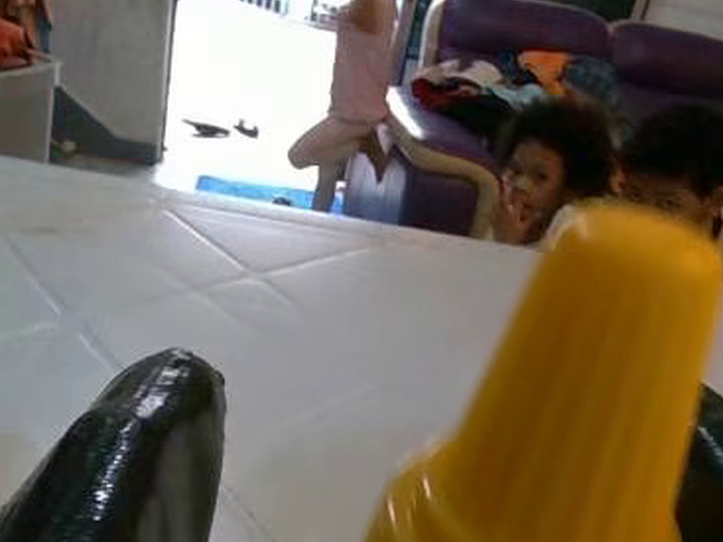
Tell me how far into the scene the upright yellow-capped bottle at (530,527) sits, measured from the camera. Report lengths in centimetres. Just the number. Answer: 6.2
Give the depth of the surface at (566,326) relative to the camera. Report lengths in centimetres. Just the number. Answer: 6.5
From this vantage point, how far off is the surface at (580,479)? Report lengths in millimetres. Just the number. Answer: 62
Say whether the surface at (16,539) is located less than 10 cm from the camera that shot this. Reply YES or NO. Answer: YES
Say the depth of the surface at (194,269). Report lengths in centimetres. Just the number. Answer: 43.9
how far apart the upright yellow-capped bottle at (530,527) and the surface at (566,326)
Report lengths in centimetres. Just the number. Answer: 1.6
